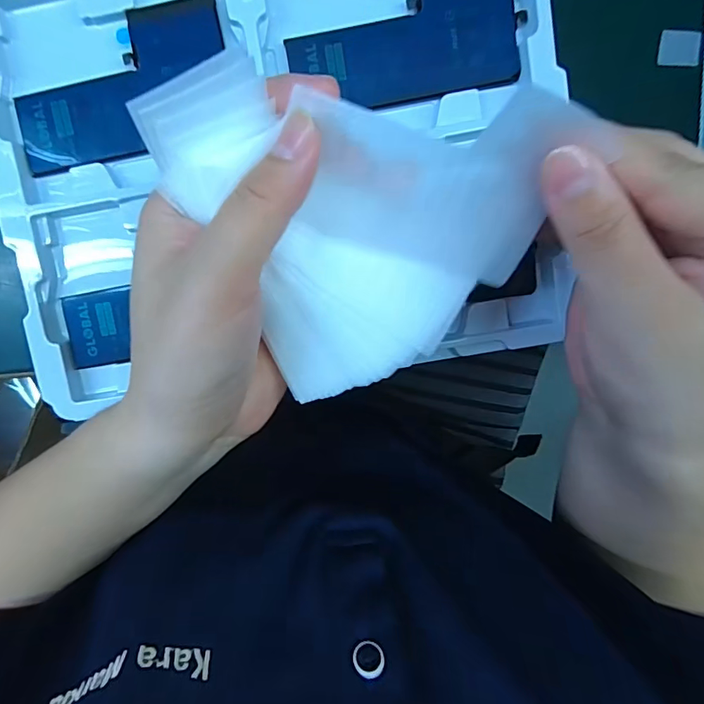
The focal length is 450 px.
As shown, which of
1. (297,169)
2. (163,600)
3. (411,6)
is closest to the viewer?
(297,169)

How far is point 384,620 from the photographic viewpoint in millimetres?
189

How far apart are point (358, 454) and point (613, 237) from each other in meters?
0.209

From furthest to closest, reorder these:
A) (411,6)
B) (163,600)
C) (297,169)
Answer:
(411,6), (163,600), (297,169)

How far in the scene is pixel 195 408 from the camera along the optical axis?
14.0 centimetres

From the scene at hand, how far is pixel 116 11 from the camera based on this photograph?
0.193 meters

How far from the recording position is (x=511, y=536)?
249mm

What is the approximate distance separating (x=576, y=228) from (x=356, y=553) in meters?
0.162

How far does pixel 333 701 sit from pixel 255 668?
3.1cm

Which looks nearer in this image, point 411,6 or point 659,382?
point 659,382

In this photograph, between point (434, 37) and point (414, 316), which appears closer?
point (414, 316)

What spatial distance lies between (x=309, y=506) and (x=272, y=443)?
8.0 centimetres

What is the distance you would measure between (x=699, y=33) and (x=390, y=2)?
214 millimetres

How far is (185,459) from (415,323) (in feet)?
0.332

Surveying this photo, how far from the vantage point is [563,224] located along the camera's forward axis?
15.0cm

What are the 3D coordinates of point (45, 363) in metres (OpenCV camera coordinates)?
(-0.160, 0.006, 0.214)

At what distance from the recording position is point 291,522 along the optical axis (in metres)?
0.226

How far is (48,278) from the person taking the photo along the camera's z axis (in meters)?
0.211

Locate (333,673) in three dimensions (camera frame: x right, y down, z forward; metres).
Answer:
(-0.009, 0.119, 0.174)

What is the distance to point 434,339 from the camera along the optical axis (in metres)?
0.172

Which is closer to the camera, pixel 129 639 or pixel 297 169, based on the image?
pixel 297 169

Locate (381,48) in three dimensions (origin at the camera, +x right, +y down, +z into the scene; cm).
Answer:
(1.3, -14.7, 20.9)

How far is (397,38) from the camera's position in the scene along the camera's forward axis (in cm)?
20.9
